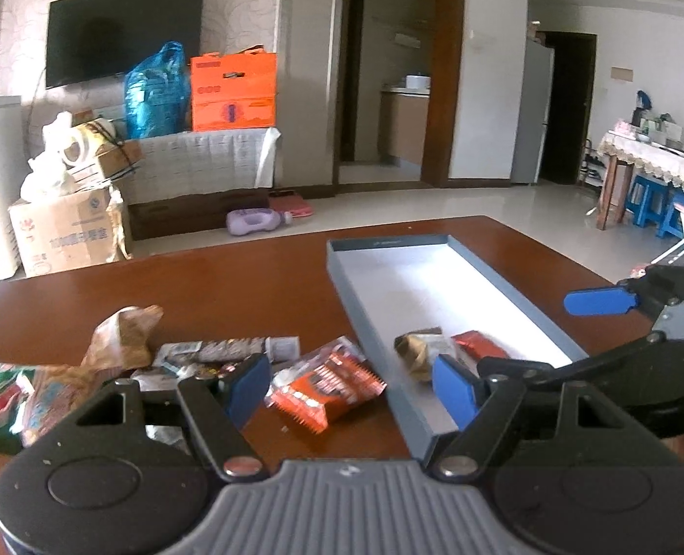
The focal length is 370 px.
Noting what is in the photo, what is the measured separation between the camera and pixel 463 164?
2.872 m

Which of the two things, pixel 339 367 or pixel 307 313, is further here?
pixel 307 313

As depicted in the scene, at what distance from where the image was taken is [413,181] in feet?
9.794

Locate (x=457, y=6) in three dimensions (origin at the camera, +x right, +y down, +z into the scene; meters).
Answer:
(0.880, -2.093, 2.148)

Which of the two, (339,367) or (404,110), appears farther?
(404,110)

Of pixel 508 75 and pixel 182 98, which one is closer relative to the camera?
pixel 182 98

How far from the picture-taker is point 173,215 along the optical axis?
1.650m

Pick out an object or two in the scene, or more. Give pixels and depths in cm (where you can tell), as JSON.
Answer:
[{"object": "crumpled tan wrapper", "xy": [123, 338], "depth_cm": 27.6}, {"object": "orange-and-clear plastic snack pack", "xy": [326, 389]}]

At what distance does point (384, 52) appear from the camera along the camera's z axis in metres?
3.287

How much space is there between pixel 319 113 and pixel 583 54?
12.743 feet

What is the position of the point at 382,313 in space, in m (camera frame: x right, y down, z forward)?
(0.041, 0.038, 0.378)

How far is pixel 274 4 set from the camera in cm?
169.5

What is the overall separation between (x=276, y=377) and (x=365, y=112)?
372.8cm

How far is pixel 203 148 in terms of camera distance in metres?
1.563

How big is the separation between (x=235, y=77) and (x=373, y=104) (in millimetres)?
2398

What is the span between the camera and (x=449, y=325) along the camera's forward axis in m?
0.358

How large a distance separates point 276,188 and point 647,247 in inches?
111.81

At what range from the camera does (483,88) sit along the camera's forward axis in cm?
259.8
